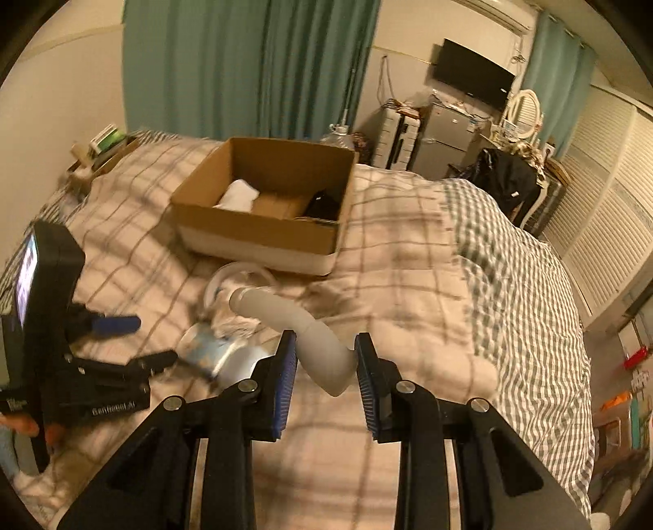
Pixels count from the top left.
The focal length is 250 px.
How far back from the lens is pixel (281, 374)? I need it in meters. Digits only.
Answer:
0.083
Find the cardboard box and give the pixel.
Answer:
(261, 237)
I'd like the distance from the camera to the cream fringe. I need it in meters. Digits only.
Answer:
No cream fringe in this image.
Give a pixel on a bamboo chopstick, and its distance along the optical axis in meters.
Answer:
Not visible.
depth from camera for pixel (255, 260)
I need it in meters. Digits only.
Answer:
0.318
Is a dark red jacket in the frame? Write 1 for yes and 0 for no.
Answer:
0
